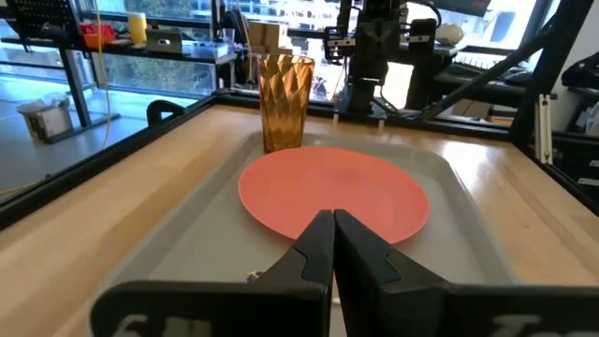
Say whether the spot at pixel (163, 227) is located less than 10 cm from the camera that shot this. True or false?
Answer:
False.
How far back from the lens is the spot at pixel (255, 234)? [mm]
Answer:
The distance from the camera to the spot at pixel (255, 234) is 336 mm.
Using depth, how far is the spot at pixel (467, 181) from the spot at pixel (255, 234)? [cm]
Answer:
As the crow flies, the spot at pixel (467, 181) to the spot at pixel (255, 234) is 36.7 cm.
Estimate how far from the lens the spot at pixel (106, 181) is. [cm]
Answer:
From the lens, the spot at pixel (106, 181) is about 41.6 cm away.
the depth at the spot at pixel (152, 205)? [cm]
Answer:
Measured from the camera, the spot at pixel (152, 205) is 37.3 cm away.
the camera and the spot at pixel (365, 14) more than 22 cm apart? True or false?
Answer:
True.
